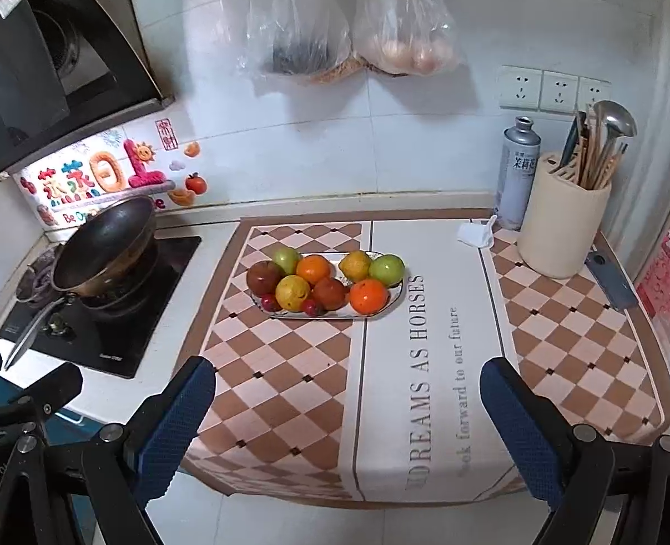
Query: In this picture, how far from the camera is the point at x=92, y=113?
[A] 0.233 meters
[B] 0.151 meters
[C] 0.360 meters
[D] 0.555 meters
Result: D
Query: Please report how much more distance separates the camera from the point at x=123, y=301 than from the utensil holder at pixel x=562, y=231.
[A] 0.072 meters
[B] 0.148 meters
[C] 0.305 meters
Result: B
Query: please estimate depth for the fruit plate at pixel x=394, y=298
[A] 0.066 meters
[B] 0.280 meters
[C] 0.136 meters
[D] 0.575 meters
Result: D
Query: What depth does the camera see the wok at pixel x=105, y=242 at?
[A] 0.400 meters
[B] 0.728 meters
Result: B
